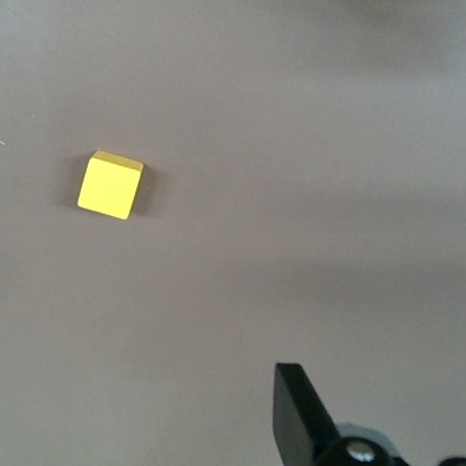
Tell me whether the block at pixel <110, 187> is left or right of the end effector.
left
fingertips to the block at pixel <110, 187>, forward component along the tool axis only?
0.332 metres
